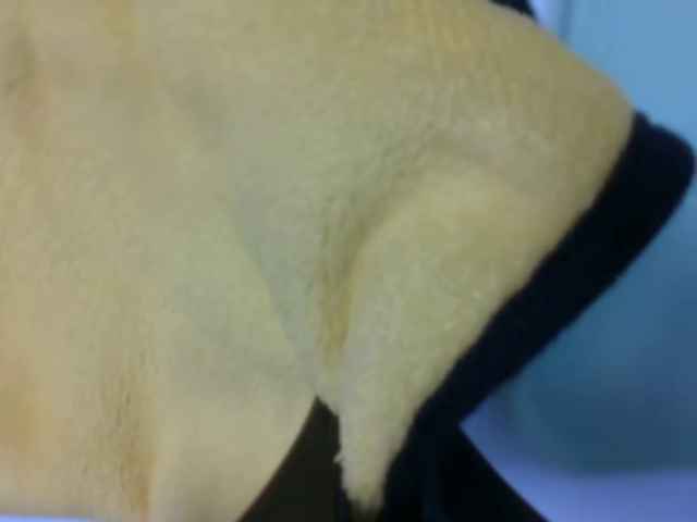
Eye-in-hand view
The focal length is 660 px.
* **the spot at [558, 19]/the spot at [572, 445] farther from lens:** The spot at [572, 445]
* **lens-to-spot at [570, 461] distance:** 0.243 m
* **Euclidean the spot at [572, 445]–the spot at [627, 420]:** 0.022 m
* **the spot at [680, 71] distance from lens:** 0.215 m
